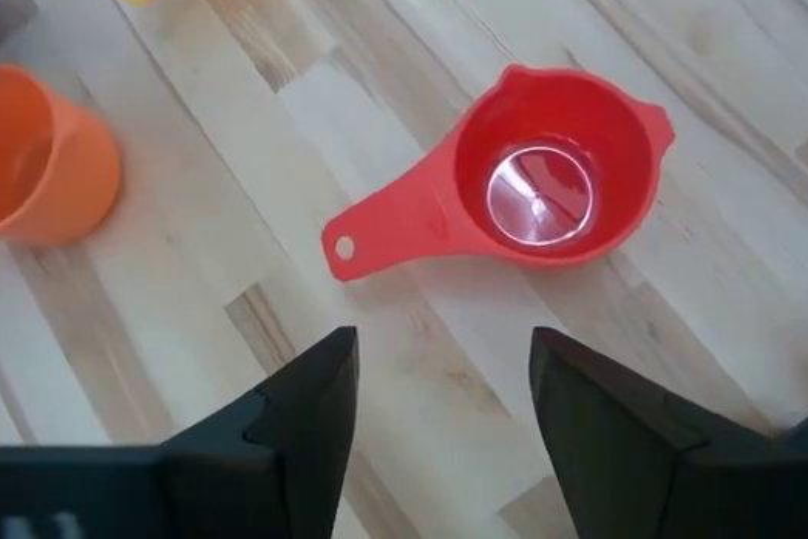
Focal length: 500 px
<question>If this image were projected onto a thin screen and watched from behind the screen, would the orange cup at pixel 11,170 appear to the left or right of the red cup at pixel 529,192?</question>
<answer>right</answer>
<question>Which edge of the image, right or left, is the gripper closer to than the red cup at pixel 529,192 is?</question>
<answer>left</answer>
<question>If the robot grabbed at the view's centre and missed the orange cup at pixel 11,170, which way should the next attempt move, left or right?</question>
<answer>left</answer>
